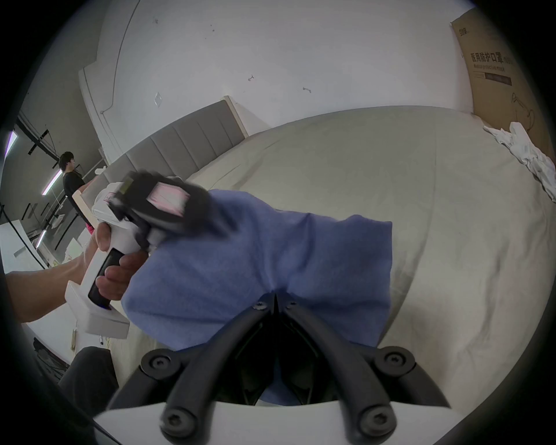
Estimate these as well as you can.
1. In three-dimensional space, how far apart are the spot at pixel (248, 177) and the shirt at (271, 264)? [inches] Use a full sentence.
Between the spot at pixel (248, 177) and the shirt at (271, 264), the distance is 11.3 in.
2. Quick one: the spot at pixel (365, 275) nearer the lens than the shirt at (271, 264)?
yes
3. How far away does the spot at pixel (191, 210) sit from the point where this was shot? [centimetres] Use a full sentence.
The spot at pixel (191, 210) is at a depth of 9.1 cm.
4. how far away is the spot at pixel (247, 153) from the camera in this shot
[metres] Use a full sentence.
The camera sees the spot at pixel (247, 153) at a depth of 0.588 m.
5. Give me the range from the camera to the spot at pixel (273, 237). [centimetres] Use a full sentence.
Along the camera's viewing axis, the spot at pixel (273, 237) is 12.5 cm out.
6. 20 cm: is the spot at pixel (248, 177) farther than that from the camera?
yes
